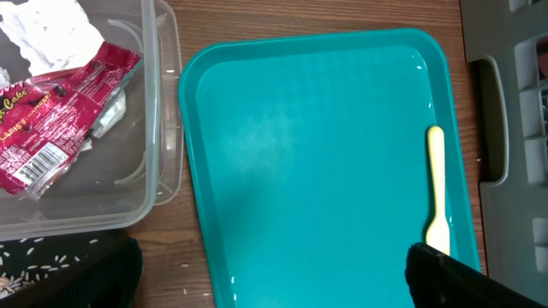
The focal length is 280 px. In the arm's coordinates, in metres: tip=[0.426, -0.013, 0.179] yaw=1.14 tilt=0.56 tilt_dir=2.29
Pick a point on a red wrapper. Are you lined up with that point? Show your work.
Red wrapper: at (51, 120)
Where the gripper would land: (227, 197)
Gap right in the image ≈ -0.132 m
Gap up in the image ≈ 0.063 m
Image right, in the arm's axes = (cos(yaw), sin(yaw)) = (cos(1.14), sin(1.14)) = (0.418, 0.909)
Image up, in the arm's axes = (-sin(yaw), cos(yaw)) = (-0.909, 0.418)
Move = gap right × image right + gap up × image up = -0.132 × (0.418, 0.909) + 0.063 × (-0.909, 0.418) = (-0.112, -0.094) m
Goal = tip + move = (0.426, -0.013) + (-0.112, -0.094) = (0.314, -0.107) m
Distance to move = √((-0.112)² + (-0.094)²) = 0.146 m
Lined up (within 0.02 m)? 0.146 ≥ 0.02, so no
